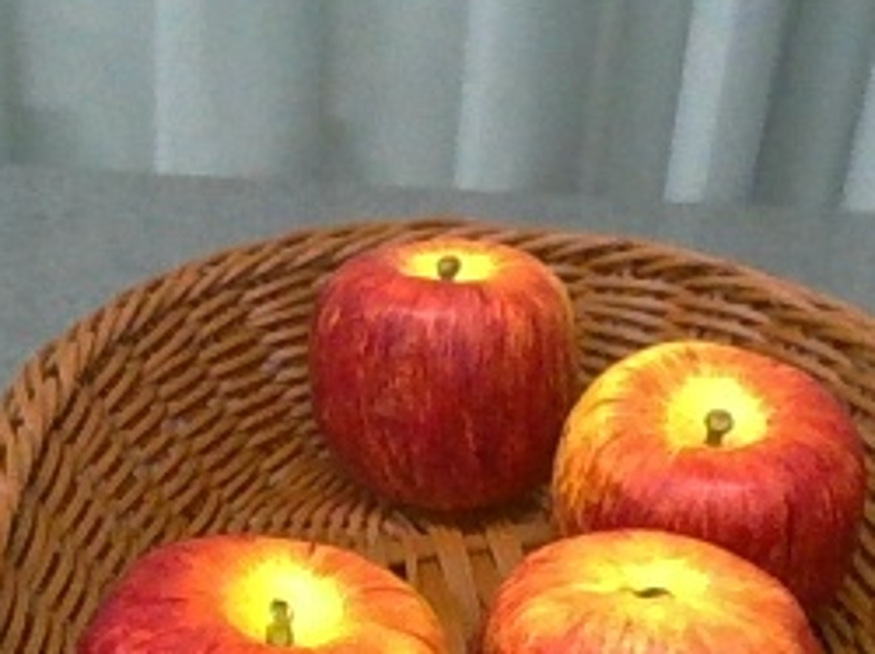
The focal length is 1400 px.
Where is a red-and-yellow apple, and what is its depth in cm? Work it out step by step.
Position in the image: (439, 333)
Opposite edges: (442, 239), (442, 508)
Size in pixels = 508 − 239 = 269 px
True size ≈ 7.0 cm
Distance = focal length × true size / size in pixels = 1400 × 7.0 / 269 = 36.4 cm
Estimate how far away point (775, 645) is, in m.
0.241
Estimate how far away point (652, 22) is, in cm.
63.9
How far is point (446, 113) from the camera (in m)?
0.661
